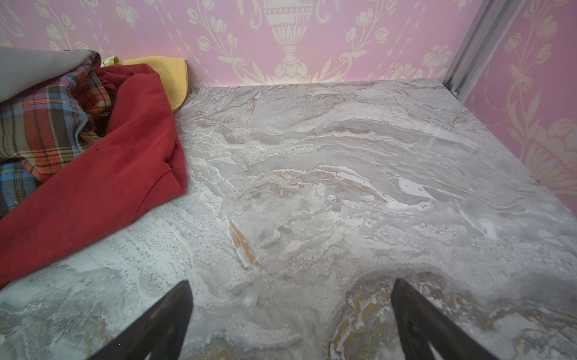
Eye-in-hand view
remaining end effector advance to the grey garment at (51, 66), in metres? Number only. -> 0.201
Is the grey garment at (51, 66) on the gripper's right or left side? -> left
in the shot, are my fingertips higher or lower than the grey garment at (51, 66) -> lower
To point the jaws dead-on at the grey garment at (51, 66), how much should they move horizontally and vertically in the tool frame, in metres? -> left by 0.271, up by 0.087
